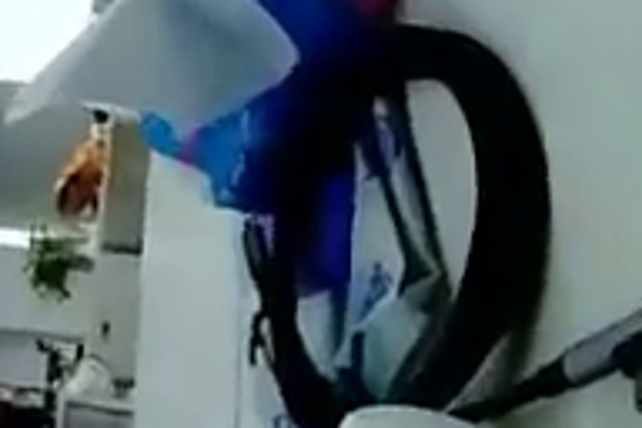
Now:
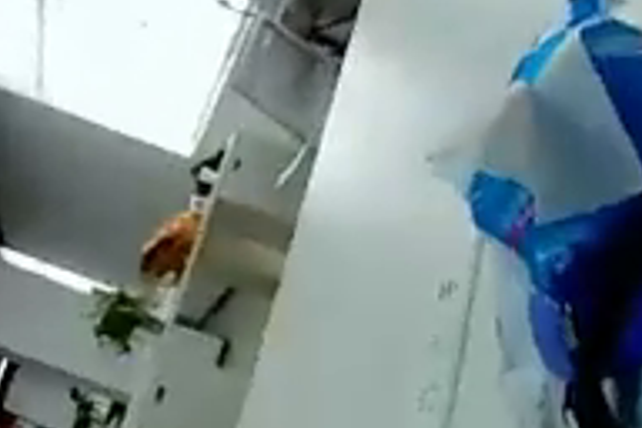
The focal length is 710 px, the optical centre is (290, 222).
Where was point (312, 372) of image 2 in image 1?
[167, 294]
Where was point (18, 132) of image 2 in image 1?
out of view
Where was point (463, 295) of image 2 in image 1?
hidden
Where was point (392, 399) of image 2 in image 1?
[207, 319]
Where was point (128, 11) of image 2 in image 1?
out of view
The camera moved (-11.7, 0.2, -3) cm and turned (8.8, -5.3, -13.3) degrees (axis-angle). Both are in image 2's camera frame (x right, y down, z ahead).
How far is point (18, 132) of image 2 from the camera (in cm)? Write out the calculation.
In image 1: out of view, so can't triangulate
Depth by eye ≈ 530.9 cm
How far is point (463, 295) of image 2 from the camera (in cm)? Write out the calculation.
In image 1: hidden, so can't triangulate
Depth by eye ≈ 48.9 cm
